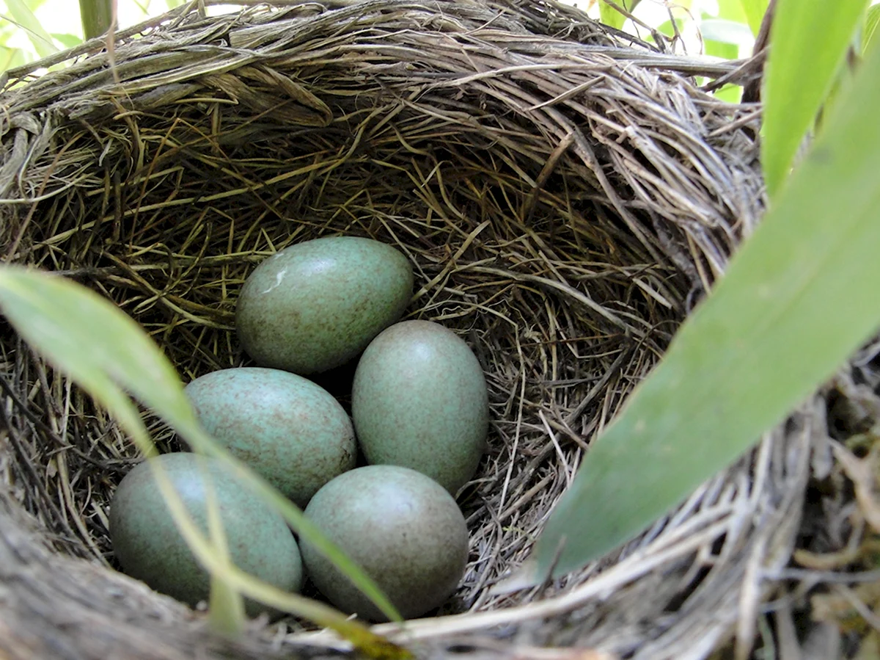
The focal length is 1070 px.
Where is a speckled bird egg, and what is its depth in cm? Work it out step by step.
Position in the image: (170, 550)
Endpoints: (110, 506), (300, 559)
Span in the image = √((300 − 110)² + (559 − 506)²) = 197 px
Actual span ≈ 2.8 cm
Depth = focal length × actual span ÷ span in the image = 1070 × 2.8 ÷ 197 = 15.2 cm
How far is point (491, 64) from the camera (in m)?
0.174
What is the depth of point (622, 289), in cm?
17.6
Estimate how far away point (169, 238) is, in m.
0.193
